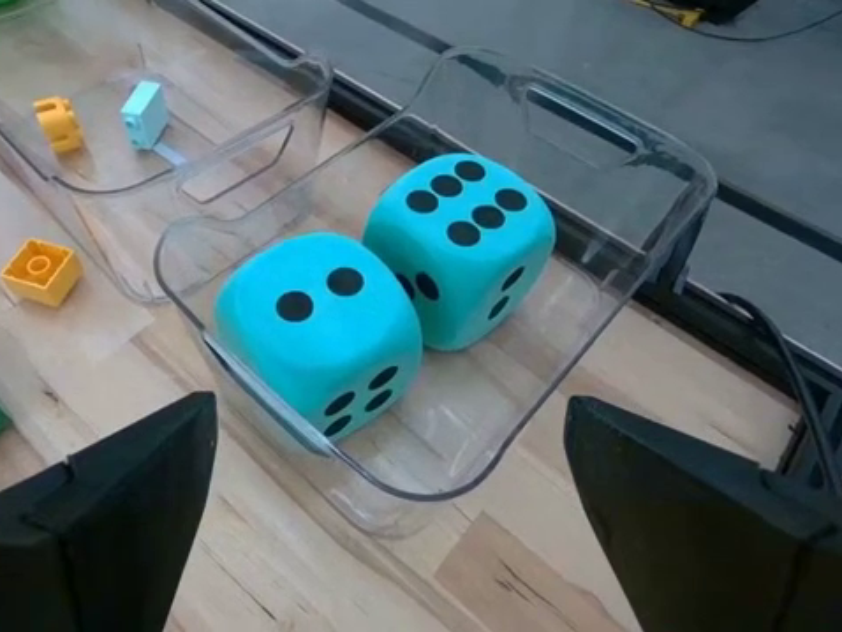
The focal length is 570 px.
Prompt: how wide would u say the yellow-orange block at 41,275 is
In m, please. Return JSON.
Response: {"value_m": 0.039}

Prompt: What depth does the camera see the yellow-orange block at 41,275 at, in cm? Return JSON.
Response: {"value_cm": 34.7}

